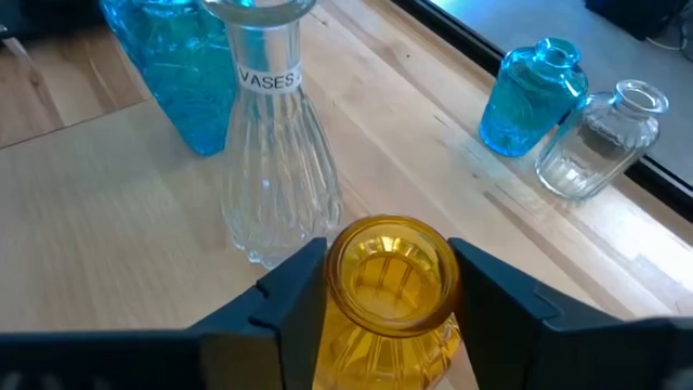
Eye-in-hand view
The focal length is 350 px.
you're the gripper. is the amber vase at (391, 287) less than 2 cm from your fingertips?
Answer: Yes.
